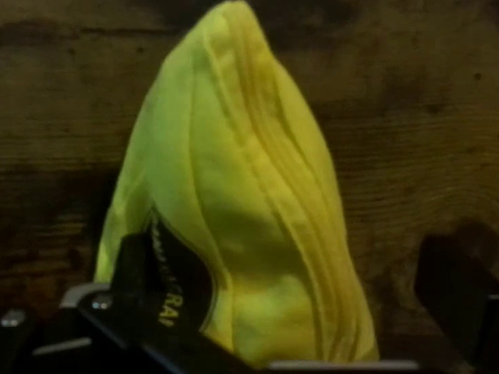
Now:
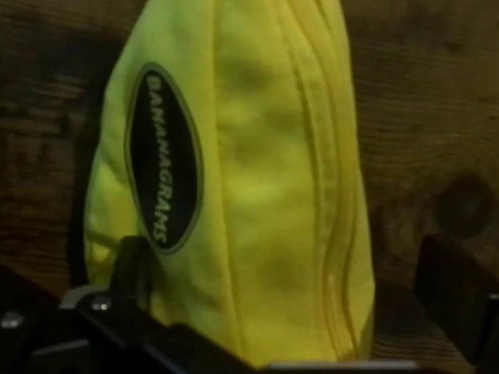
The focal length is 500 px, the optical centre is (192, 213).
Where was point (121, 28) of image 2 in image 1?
[110, 162]
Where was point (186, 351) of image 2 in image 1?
on the gripper
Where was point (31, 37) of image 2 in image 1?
[28, 187]
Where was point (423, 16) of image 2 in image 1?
[400, 86]
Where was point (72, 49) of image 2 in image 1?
[68, 190]
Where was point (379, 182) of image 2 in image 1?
[382, 247]
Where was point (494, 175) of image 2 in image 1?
[494, 217]
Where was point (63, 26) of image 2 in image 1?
[56, 172]
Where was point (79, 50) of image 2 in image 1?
[75, 189]
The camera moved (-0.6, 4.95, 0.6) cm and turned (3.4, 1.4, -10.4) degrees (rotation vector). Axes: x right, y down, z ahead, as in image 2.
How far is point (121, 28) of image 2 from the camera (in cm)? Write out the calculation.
Match in image 1: (110, 162)
Lens distortion: small
Corrected for the turn = (110, 162) rotated by (-3.4, -1.4, 10.4) degrees = (106, 176)
Shift in y = 176 - 28 = 148 px
Pixels from centre = 176 - 213 = -37 px
Depth = (focal length * move down - pixels from centre * move ahead) / shift = (500 * 4.95 - (-37) * 0.6) / 148 = (2475 - (-22.2)) / 148 = 2497.2 / 148 = 16.9 cm
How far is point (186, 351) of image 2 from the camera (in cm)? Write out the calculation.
Match in image 1: it moves with the camera, so can't triangulate
Depth by eye ≈ 9.0 cm
